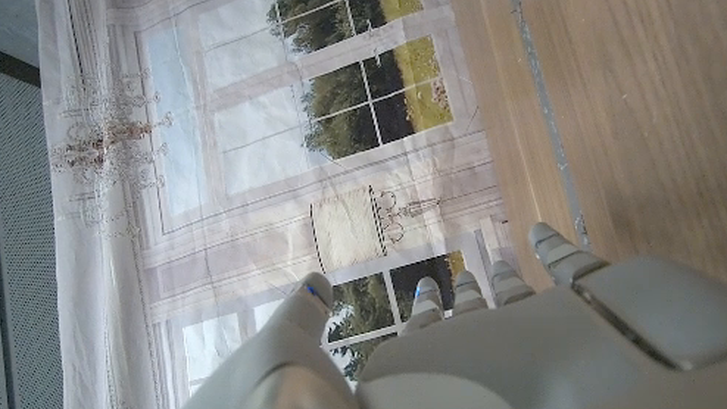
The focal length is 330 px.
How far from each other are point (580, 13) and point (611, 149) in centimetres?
7.3

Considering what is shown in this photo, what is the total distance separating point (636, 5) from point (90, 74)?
91.5 centimetres

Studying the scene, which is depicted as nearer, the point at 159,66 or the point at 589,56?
the point at 589,56

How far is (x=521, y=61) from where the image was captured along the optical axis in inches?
11.54

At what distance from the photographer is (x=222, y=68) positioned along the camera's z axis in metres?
0.666

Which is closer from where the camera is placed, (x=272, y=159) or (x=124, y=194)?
(x=272, y=159)

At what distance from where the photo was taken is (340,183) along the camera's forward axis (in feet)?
1.856

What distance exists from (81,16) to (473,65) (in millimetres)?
807

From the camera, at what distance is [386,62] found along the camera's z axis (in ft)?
1.914

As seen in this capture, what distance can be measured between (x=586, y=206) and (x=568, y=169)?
3.2 centimetres

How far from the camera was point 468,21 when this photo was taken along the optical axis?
466 mm

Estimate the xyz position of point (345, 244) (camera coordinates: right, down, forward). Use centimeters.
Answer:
(-2.8, 6.3, 54.3)

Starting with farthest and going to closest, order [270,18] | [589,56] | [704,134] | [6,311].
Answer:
[6,311]
[270,18]
[589,56]
[704,134]

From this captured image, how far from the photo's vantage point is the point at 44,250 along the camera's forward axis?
1.274m

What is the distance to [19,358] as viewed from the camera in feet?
3.673

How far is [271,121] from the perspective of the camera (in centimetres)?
61.9

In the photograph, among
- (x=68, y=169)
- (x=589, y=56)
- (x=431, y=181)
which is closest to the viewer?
(x=589, y=56)

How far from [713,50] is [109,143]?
0.846m

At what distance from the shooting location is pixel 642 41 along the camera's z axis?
0.140 m

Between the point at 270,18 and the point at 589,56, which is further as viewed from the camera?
the point at 270,18

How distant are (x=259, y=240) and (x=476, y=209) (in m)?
0.367

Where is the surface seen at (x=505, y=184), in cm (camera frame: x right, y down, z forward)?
(20.3, -2.5, 45.3)

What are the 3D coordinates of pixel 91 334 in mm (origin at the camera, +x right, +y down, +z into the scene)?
(-498, 224, 641)
